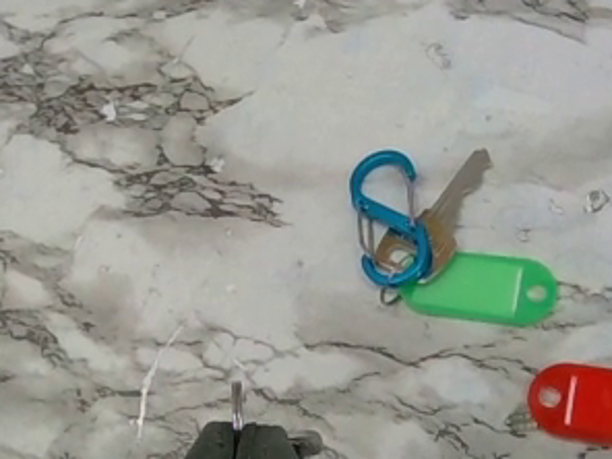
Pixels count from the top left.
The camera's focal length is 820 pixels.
**Question:** Check if the spot at (608, 408) is closer to camera than the spot at (230, 251). Write 1 for yes and 0 for no.
**Answer:** 1

**Question:** Please tell me the depth of the spot at (307, 366) as seen from the camera. Reply in plain English.
**Answer:** About 25.9cm.

**Question:** How far apart, point to point, are the spot at (309, 412) and the spot at (462, 168)? Reply in plain English.
**Answer:** Best guess: 9.6cm.

**Question:** So how much further back is the spot at (11, 104) than the spot at (313, 203), then? Reply in plain English.
**Answer:** The gap is 5.5cm.

**Question:** Checking: how far is the spot at (309, 412) from my camera right now? Reply in plain English.
**Answer:** The spot at (309, 412) sits about 25.2cm away.

